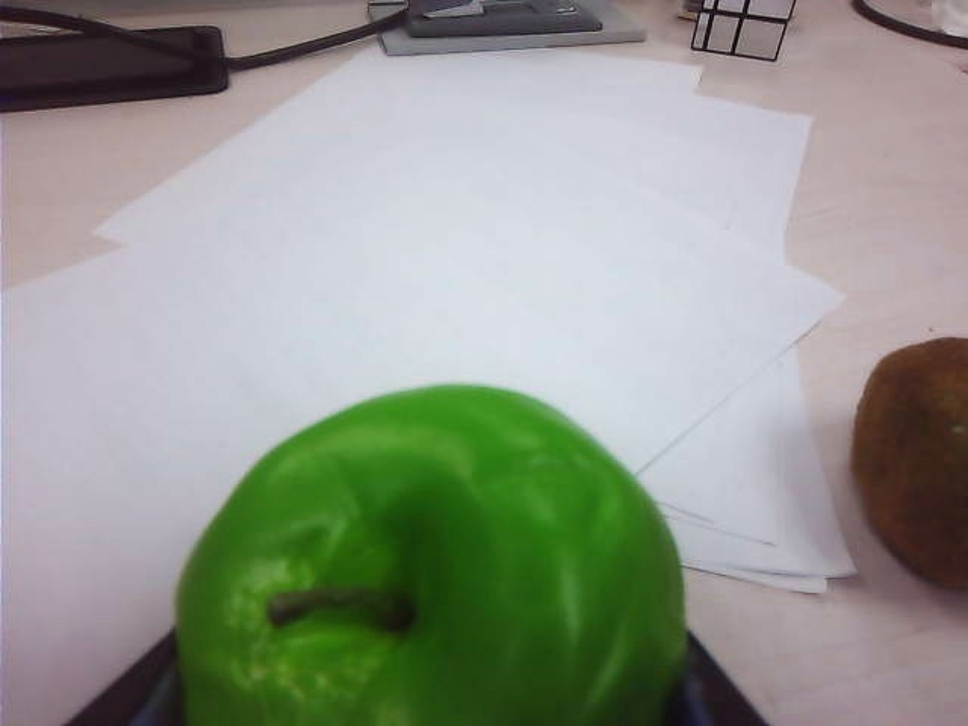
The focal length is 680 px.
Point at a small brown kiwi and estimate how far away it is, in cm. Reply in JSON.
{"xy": [909, 457], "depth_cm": 17.2}
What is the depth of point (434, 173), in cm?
33.5
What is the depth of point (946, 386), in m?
0.171
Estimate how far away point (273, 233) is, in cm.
29.0
